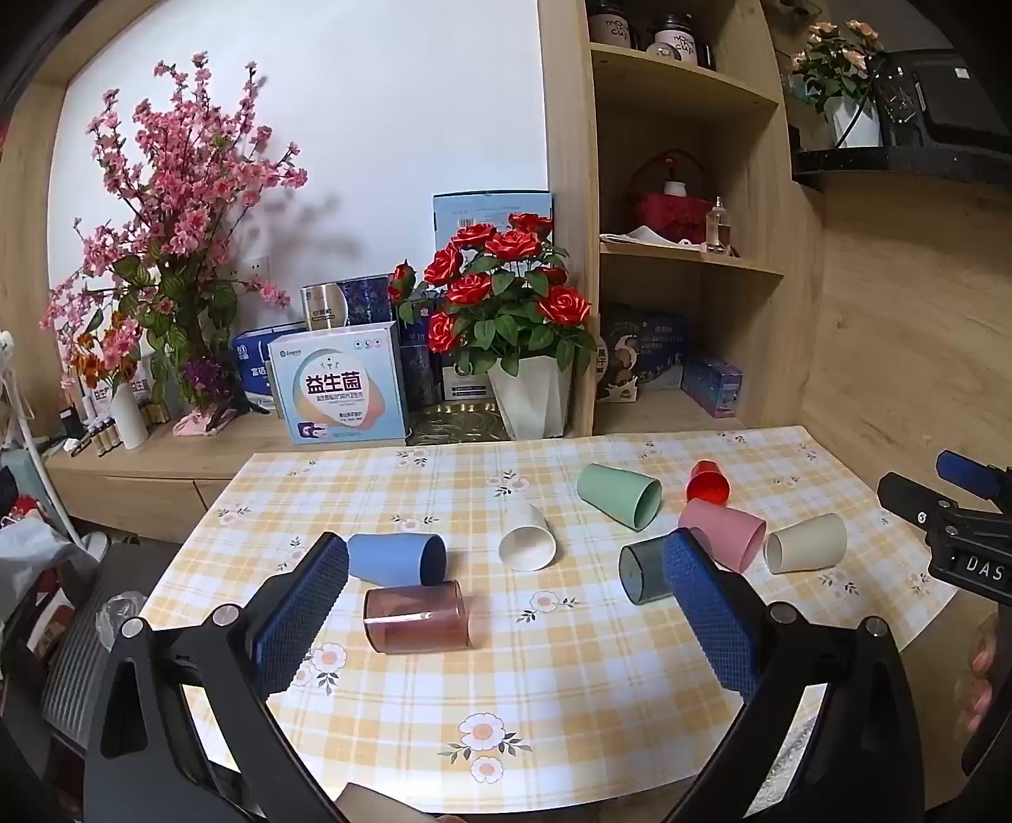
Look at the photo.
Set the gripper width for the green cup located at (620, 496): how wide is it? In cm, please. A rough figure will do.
approximately 7 cm
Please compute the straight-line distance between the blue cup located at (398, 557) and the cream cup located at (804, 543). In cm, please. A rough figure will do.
approximately 48 cm
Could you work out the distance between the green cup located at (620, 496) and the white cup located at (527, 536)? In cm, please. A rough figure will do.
approximately 14 cm
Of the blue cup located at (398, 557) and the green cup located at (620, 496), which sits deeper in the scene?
the green cup
